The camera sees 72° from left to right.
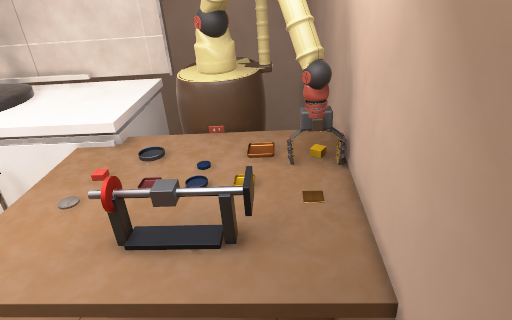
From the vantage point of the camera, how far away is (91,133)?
1.285 meters

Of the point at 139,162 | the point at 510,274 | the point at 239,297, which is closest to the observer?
the point at 510,274

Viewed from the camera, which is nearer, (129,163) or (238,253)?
(238,253)

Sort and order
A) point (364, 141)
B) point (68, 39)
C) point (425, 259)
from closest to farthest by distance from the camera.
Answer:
point (425, 259)
point (364, 141)
point (68, 39)

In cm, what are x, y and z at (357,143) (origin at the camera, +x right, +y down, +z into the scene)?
(26.7, -4.3, 92.4)

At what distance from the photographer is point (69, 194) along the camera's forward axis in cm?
103.2

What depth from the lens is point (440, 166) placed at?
43.6cm

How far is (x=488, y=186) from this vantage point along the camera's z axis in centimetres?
33.5

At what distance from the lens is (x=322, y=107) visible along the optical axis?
38.96 inches

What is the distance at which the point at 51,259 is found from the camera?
78.8 centimetres

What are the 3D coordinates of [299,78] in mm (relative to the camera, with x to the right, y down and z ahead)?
(372, -696, 3003)

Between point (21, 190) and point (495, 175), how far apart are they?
1628 millimetres

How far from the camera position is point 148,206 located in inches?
37.32

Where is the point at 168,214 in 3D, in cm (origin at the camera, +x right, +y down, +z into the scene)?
(-22.6, 14.1, 90.9)

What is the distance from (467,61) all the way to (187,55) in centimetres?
282.9

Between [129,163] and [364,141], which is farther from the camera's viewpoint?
[129,163]

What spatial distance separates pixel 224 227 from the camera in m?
0.768

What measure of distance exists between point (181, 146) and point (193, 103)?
18.0 centimetres

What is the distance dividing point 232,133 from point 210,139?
9.1cm

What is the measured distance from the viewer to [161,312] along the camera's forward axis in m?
0.670

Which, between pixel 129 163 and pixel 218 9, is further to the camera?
pixel 218 9

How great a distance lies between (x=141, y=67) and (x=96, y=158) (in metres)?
0.715

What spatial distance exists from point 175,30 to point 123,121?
5.872 feet
